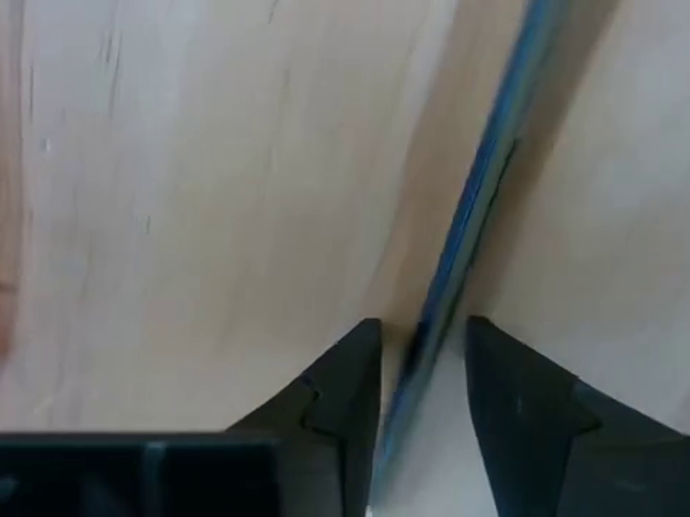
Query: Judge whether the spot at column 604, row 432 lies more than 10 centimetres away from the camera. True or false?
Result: False.
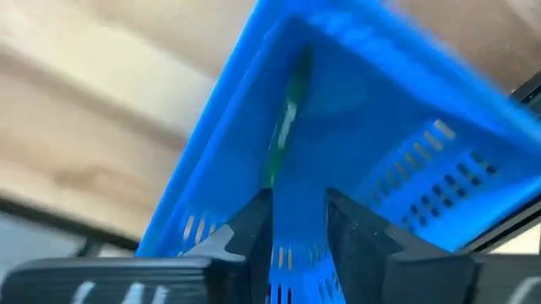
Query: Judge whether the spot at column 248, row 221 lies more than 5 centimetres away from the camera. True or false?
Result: True.
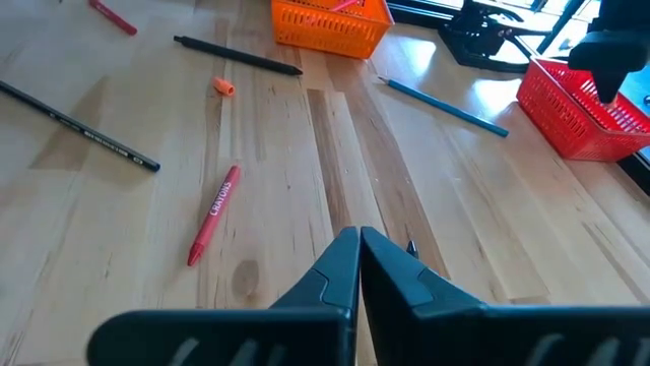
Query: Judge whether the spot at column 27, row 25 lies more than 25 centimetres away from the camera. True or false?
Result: True.
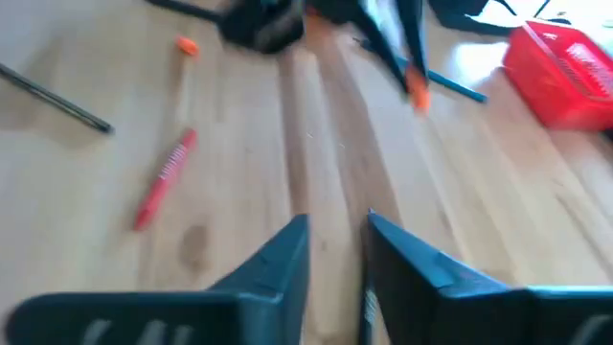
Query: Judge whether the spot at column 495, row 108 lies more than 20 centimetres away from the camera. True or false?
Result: True.
